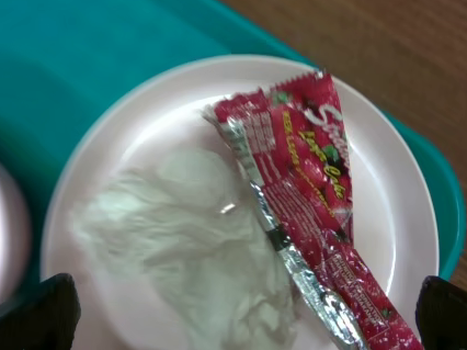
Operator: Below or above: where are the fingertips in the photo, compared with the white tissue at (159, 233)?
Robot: below
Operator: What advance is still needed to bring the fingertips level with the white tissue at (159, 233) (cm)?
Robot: approx. 7.5cm
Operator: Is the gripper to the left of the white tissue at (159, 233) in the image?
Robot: no
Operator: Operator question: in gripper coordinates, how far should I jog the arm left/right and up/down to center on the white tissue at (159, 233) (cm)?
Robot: left: 4.3cm, down: 3.4cm
